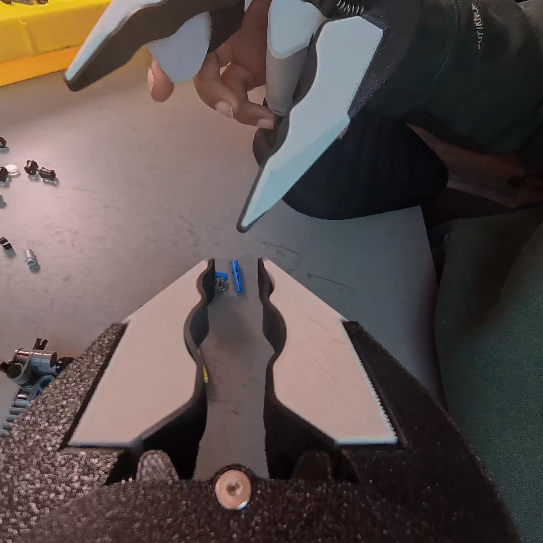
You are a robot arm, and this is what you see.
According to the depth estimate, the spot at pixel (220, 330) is 18 centimeters from the camera.
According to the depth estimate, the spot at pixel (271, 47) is 17 centimeters from the camera.
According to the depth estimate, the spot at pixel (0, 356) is 14 centimeters from the camera.
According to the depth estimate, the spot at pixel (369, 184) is 27 centimeters from the camera.
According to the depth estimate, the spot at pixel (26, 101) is 25 centimeters from the camera.
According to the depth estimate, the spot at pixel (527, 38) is 25 centimeters from the camera.
